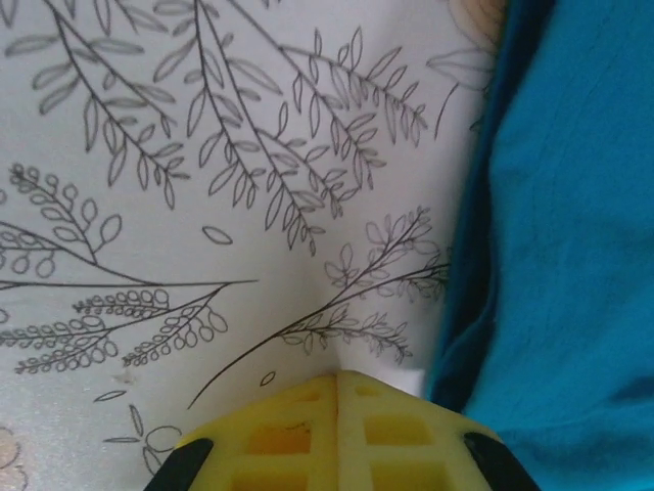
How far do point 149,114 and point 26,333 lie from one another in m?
0.042

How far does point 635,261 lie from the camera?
0.104m

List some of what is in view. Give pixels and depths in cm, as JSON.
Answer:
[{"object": "t-shirt", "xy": [572, 257], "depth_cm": 9.9}, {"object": "flowered tabletop", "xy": [205, 308], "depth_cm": 7.6}]

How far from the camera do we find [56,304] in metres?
0.066

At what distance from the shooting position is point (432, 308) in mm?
98

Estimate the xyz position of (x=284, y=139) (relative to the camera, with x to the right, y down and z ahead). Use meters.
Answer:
(-0.008, -0.019, 0.072)

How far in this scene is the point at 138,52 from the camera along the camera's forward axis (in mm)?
60

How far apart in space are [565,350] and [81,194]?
0.118m

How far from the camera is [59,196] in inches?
2.43

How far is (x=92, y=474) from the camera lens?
77 millimetres

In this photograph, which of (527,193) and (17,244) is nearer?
(17,244)

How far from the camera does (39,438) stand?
0.234 ft

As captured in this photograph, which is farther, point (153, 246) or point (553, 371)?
point (553, 371)

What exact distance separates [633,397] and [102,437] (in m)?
0.147

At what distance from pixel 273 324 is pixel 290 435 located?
0.84 inches

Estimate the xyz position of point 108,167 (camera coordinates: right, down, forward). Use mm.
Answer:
(-35, -13, 63)

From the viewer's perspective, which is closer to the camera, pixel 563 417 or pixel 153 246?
pixel 153 246

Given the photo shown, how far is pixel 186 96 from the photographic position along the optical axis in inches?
2.54
